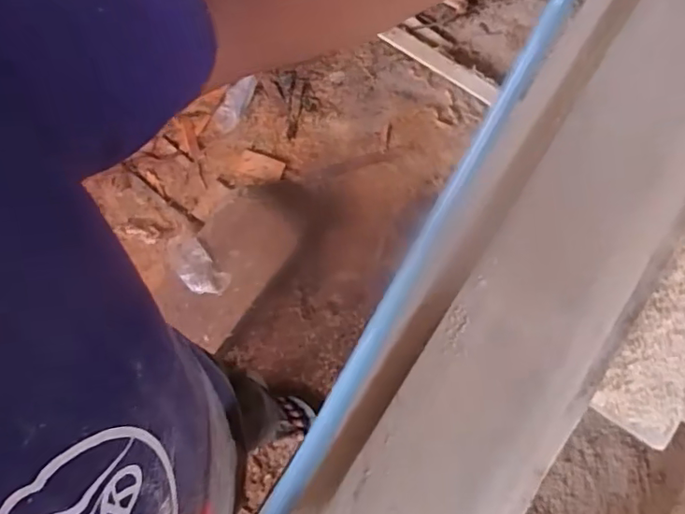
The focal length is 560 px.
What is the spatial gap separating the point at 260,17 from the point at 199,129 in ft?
4.114

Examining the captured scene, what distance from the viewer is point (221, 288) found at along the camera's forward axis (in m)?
1.354

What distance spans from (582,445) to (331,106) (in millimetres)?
1084

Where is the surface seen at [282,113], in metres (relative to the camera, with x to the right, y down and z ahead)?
(-0.169, -0.405, 1.574)

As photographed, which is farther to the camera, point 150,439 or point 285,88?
point 285,88

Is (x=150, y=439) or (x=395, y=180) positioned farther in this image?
(x=395, y=180)

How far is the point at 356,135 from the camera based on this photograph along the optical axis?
5.134 ft

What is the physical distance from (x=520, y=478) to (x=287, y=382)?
0.825 metres

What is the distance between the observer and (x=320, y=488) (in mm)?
496

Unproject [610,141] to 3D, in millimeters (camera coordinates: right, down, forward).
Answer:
(283, -122, 588)

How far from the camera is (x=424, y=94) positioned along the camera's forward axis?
62.24 inches

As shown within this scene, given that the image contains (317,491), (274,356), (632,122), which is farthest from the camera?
(274,356)

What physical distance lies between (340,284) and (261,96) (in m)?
0.604

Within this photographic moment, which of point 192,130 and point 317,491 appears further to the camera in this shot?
point 192,130

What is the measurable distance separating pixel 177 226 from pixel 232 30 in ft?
3.854

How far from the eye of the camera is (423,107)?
1568 mm

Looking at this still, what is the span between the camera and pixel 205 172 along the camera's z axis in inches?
61.05

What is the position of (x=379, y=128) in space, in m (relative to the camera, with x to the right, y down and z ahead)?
(0.105, -0.361, 1.567)

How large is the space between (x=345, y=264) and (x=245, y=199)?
0.312 meters

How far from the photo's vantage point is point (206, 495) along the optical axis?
1.377 feet

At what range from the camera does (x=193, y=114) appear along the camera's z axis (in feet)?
5.174

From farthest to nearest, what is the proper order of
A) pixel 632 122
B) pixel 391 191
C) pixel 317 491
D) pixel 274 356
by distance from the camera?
pixel 391 191
pixel 274 356
pixel 632 122
pixel 317 491

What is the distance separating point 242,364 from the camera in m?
1.280
